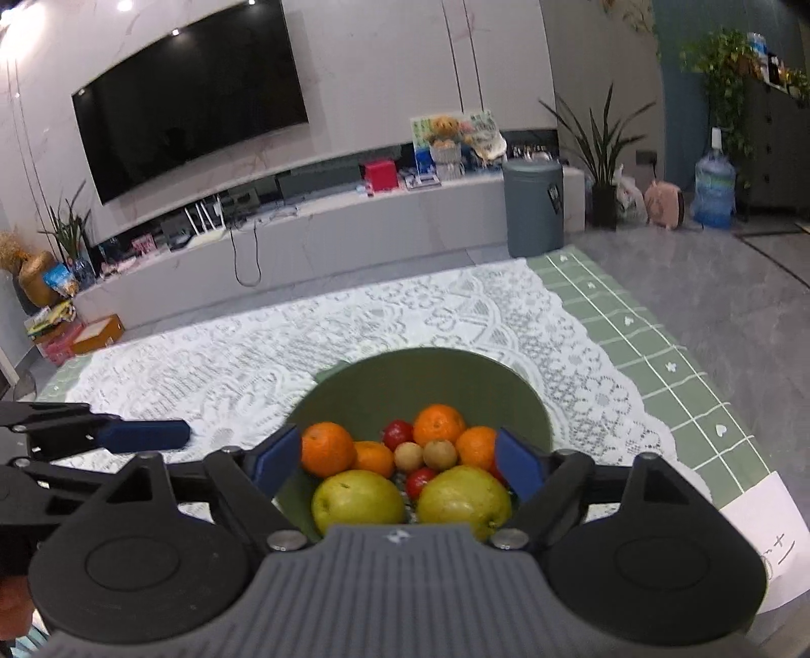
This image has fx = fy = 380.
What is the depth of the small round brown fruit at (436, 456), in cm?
29.3
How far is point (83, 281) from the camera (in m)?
1.64
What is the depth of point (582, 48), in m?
1.33
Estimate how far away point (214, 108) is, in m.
1.34
